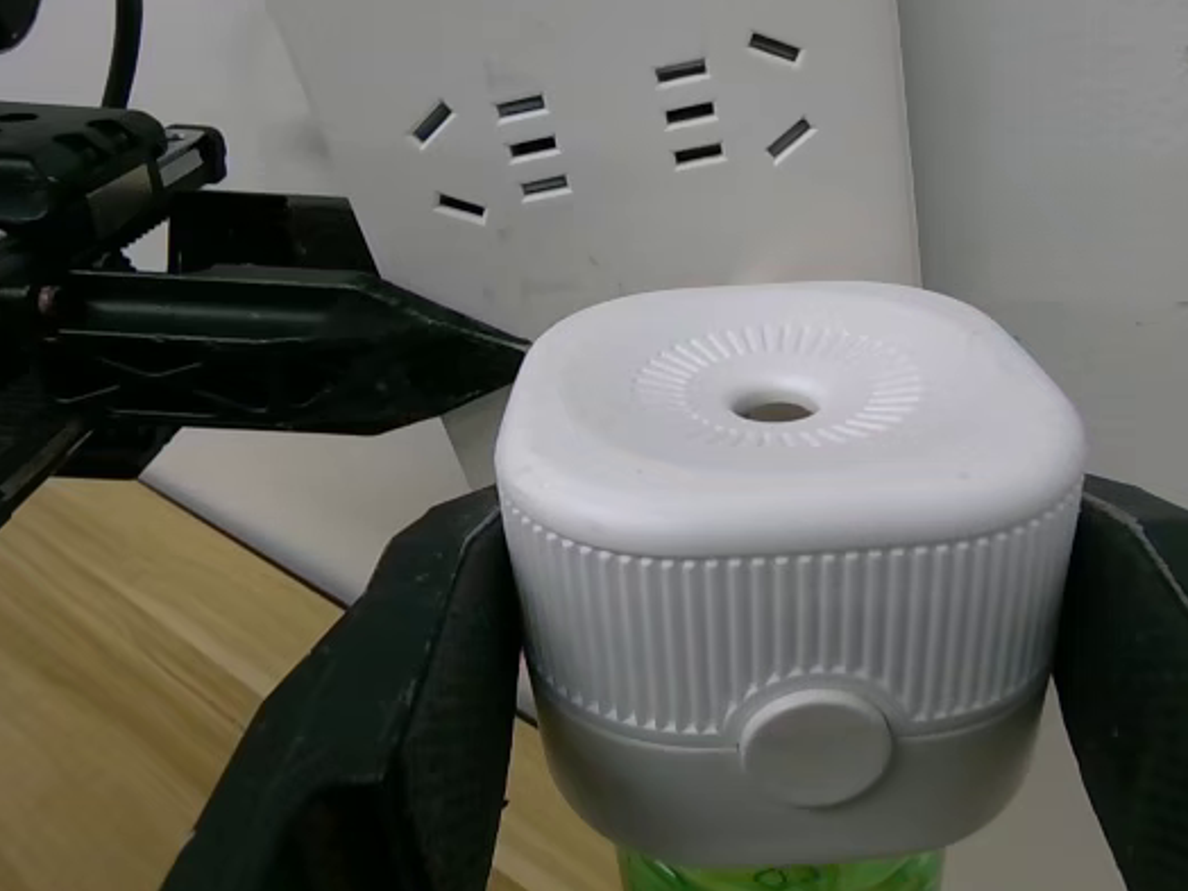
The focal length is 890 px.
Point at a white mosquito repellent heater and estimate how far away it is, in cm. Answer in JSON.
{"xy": [792, 479], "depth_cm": 7.2}
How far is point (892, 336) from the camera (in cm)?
10.4
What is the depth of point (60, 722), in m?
0.374
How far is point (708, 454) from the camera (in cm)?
7.6
